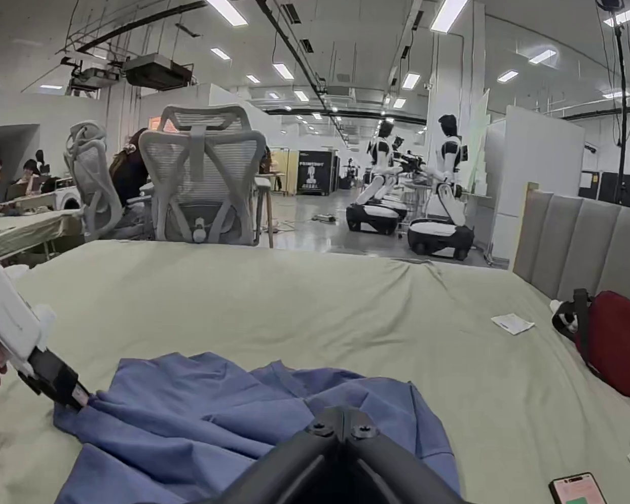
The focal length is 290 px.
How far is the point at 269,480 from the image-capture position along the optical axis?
0.06 m

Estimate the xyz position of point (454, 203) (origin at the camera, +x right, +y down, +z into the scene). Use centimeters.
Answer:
(146.1, -54.1, 280.0)

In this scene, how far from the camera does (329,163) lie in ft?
22.59

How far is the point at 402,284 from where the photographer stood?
0.80m

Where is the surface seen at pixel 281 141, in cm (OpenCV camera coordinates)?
(-93.1, -296.0, 737.1)

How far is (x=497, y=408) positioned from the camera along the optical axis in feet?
1.07

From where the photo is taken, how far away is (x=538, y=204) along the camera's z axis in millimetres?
825

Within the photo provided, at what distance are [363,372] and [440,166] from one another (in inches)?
108.61

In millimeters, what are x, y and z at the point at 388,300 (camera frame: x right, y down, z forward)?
(185, 121, 696)

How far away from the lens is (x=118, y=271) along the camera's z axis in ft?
2.69

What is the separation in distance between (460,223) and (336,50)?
20.499ft

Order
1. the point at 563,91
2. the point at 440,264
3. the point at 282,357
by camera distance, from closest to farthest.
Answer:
1. the point at 282,357
2. the point at 440,264
3. the point at 563,91

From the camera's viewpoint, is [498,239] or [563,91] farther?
[563,91]

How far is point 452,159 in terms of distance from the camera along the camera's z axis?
257.4cm

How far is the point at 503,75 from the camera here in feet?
15.78

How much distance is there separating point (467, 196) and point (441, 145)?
0.74m

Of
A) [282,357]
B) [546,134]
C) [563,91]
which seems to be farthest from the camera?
[563,91]

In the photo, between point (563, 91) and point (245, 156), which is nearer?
point (245, 156)

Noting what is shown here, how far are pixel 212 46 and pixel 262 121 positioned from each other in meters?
2.45

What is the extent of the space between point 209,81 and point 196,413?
8.25 m

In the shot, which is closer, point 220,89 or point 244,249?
point 244,249

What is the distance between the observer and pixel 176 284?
743 mm

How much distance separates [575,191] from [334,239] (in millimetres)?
2872
